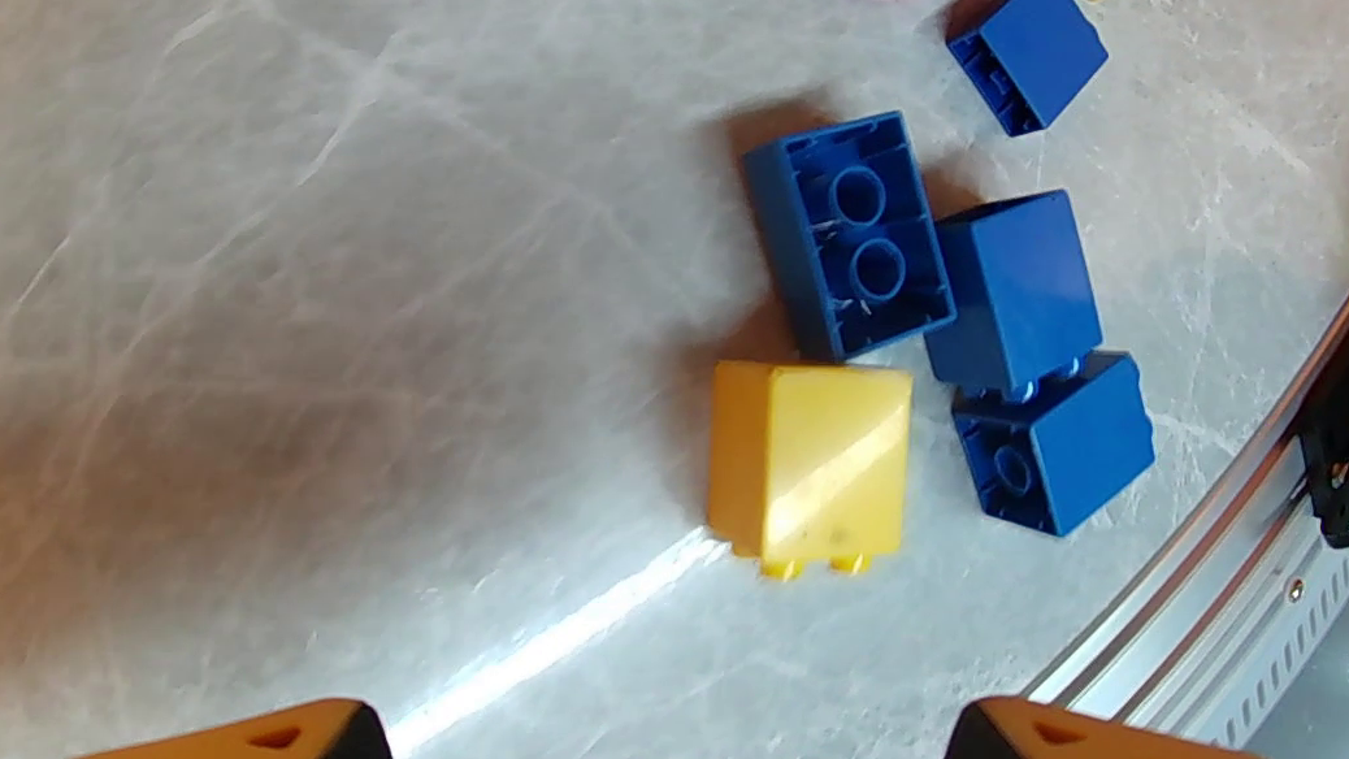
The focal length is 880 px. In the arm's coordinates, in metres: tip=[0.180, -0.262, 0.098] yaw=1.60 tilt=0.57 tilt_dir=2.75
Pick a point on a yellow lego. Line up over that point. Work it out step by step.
Yellow lego: at (810, 468)
Going straight down, the gripper lands at: (493, 534)
Offset right in the picture: about 0.057 m
Offset up in the picture: about 0.016 m
Picture right, in the arm's axes = (cos(yaw), sin(yaw)) = (cos(1.60), sin(1.60)) = (-0.029, 1.000)
Picture up, in the arm's axes = (-sin(yaw), cos(yaw)) = (-1.000, -0.029)
Move = offset right * picture right + offset up * picture up = 0.057 * (-0.029, 1.000) + 0.016 * (-1.000, -0.029) = (-0.018, 0.057) m
Target = tip + move = (0.180, -0.262) + (-0.018, 0.057) = (0.162, -0.205) m
Distance to move = sqrt((-0.018)^2 + 0.057^2) = 0.060 m
Lined up before moving (within 0.02 m)? 0.060 >= 0.02, so no
